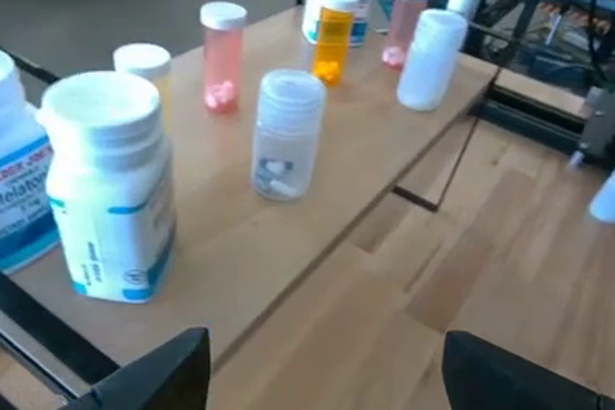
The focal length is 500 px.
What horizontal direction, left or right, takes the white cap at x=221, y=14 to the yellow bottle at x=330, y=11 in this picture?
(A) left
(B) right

(B)

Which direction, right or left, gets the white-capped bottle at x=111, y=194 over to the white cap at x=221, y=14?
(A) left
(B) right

(B)

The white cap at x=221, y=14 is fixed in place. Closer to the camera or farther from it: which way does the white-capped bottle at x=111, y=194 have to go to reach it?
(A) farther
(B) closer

(A)

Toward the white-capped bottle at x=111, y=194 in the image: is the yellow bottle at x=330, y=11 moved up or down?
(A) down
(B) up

(A)

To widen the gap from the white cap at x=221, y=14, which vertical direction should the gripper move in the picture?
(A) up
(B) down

(B)

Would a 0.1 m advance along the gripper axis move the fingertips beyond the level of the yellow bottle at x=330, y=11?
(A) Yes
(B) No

(B)

